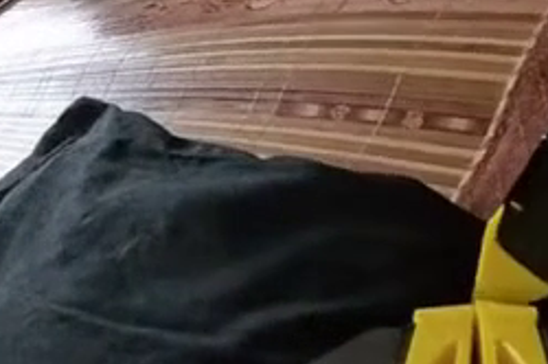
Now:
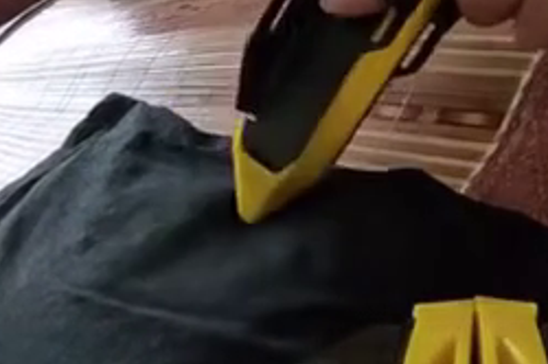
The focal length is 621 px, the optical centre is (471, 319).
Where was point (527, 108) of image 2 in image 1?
[513, 114]
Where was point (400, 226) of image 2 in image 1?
[390, 236]
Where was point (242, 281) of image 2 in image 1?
[231, 295]
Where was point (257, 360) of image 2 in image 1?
out of view
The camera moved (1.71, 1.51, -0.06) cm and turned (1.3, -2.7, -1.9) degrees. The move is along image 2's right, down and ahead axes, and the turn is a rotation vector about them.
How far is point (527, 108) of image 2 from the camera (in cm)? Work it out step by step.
In image 1: (513, 114)
Lens distortion: too large to triangulate
Estimated depth ≈ 49.4 cm
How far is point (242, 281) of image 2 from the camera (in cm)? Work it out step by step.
In image 1: (231, 295)
Lens distortion: too large to triangulate
Estimated depth ≈ 43.3 cm
